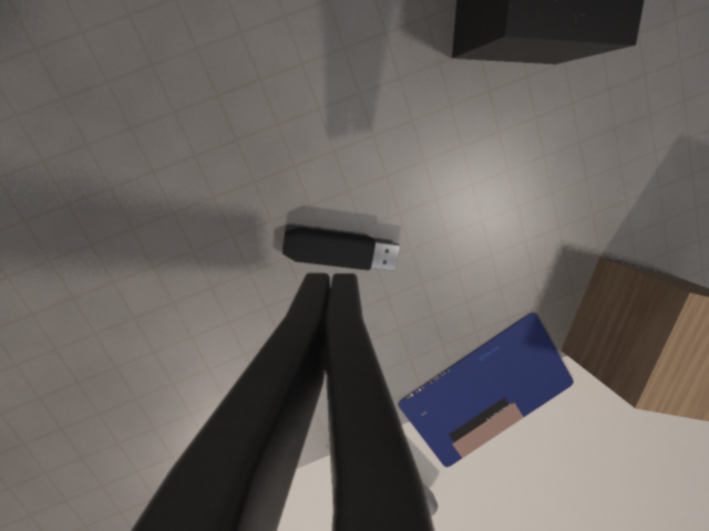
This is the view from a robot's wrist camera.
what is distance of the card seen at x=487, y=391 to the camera 9.6 in
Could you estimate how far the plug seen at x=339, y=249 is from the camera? 7.8 in
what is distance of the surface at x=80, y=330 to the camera 7.9 in
